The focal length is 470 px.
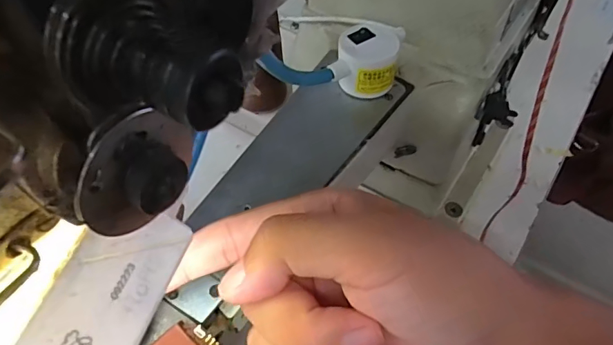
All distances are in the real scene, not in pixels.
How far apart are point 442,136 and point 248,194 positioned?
15.4 cm

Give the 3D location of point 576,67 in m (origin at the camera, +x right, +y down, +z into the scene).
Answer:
(0.301, -0.117, 0.526)

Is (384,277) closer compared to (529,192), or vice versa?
(384,277)

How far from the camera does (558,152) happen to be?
46.3 cm

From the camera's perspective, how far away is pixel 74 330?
0.327 ft

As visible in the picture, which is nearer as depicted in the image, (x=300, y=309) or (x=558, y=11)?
(x=300, y=309)

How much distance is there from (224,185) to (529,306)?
160mm

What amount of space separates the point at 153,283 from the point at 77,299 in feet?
0.057

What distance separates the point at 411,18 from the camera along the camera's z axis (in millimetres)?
306

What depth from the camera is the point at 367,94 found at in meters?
0.295

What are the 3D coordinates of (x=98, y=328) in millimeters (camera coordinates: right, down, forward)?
(-45, 34, 103)

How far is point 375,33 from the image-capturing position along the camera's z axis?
0.286m

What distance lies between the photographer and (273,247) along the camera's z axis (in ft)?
0.516

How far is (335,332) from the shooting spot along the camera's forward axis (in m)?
0.159

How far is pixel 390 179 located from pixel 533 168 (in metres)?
0.160

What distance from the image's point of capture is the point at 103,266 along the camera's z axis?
10.6cm

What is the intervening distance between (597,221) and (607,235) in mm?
22

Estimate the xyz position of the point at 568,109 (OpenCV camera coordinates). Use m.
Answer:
(0.270, -0.065, 0.486)

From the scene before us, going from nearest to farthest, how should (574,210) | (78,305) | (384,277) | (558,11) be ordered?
(78,305) < (384,277) < (558,11) < (574,210)

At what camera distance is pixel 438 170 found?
0.358 meters

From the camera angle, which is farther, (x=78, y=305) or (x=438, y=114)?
(x=438, y=114)

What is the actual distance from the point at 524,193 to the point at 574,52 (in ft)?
0.709

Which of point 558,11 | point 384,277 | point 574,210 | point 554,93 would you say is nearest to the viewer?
point 384,277
